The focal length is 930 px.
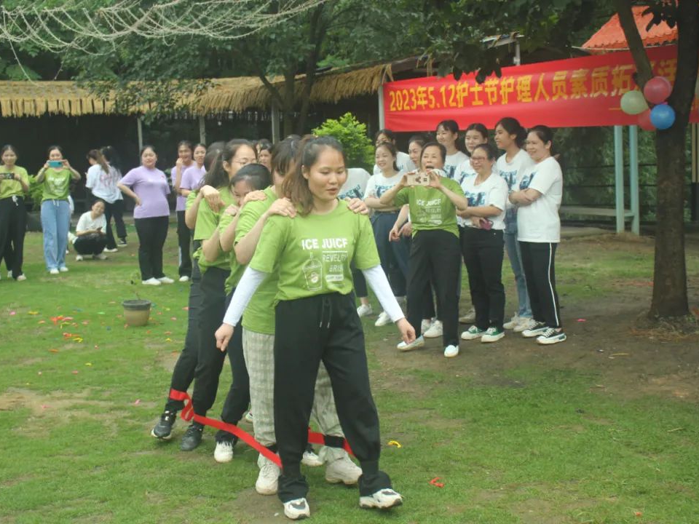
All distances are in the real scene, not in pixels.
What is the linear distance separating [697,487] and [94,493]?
3147mm

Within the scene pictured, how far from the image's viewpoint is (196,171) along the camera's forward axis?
1200cm

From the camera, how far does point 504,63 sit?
1547 centimetres

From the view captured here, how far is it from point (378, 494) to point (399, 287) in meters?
5.27

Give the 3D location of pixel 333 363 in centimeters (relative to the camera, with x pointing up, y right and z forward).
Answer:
(-51, -8, 463)

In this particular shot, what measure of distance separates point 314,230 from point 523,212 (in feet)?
12.7

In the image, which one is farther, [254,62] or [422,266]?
[254,62]

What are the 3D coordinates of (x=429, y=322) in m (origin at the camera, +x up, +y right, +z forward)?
(-0.58, 0.77, 8.97)

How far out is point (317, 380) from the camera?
501 cm

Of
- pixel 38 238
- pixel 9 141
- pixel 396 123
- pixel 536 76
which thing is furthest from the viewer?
pixel 9 141

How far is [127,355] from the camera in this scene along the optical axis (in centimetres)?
841

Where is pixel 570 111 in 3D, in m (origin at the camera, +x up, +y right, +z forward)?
(1.82, 2.68, 11.28)

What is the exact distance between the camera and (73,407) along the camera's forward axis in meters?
6.76

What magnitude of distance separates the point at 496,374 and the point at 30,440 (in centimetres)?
346

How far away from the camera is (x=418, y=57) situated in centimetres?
1465

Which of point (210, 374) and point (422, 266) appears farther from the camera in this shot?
point (422, 266)

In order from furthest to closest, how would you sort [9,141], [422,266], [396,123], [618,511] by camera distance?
1. [9,141]
2. [396,123]
3. [422,266]
4. [618,511]

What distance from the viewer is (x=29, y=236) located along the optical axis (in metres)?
19.1

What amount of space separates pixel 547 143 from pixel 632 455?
3457 millimetres

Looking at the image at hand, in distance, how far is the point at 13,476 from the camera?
17.4 ft

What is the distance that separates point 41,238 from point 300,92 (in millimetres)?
5937

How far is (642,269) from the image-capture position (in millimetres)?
12014

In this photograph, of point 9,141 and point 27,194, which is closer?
point 27,194
